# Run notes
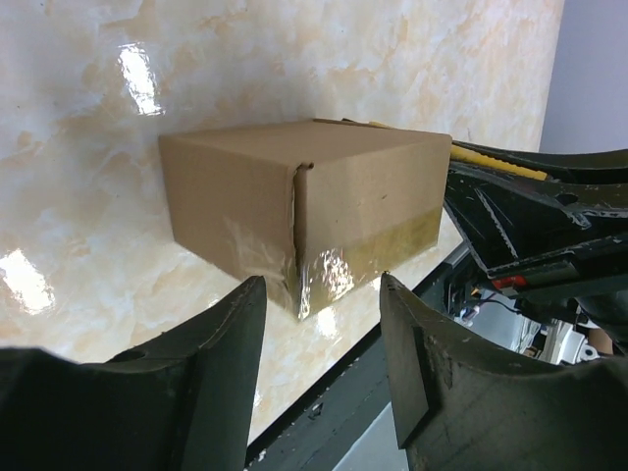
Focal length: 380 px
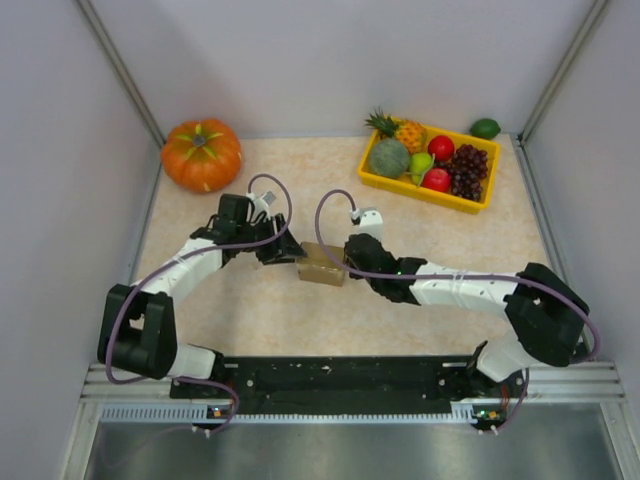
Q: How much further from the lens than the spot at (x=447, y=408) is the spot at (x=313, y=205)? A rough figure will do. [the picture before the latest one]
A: 68 millimeters
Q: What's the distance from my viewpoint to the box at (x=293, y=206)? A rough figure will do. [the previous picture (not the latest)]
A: 132 millimeters
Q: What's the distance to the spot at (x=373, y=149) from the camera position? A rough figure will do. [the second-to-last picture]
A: 156 millimeters
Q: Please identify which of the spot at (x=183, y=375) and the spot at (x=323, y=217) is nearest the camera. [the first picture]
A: the spot at (x=183, y=375)
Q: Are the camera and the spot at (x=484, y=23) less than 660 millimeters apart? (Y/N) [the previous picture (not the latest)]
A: Y
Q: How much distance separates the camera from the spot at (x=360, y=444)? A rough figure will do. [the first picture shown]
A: 459 millimeters
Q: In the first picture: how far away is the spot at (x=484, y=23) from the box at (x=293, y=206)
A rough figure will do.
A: 393 millimeters
